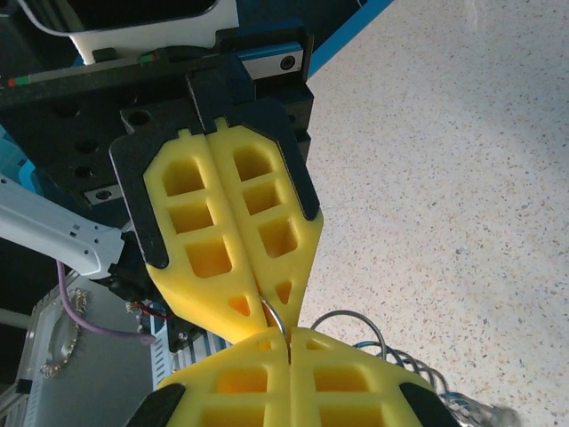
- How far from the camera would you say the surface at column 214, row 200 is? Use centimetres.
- about 9.5 centimetres
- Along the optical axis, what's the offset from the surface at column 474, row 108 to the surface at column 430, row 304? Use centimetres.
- about -7.6 centimetres
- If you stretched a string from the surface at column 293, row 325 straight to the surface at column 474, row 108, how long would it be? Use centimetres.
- about 42.5 centimetres
